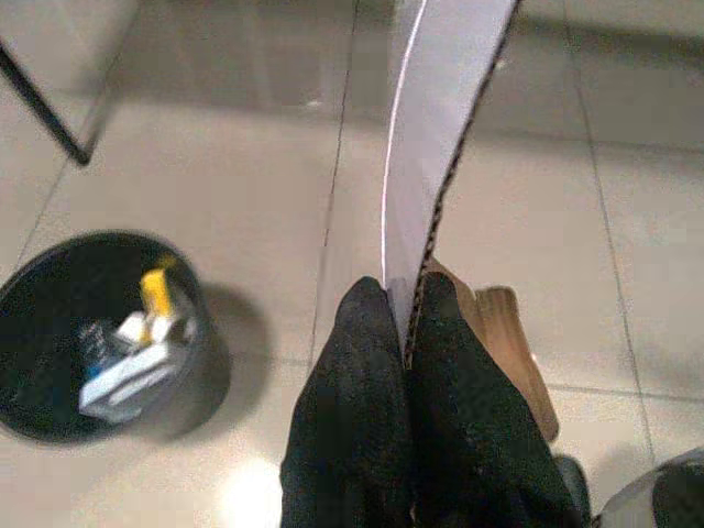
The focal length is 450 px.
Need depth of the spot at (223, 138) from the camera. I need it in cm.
87cm.
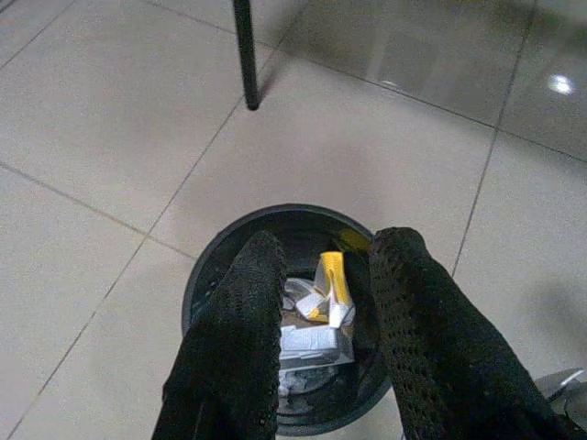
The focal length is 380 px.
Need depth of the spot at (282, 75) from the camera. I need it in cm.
80cm.
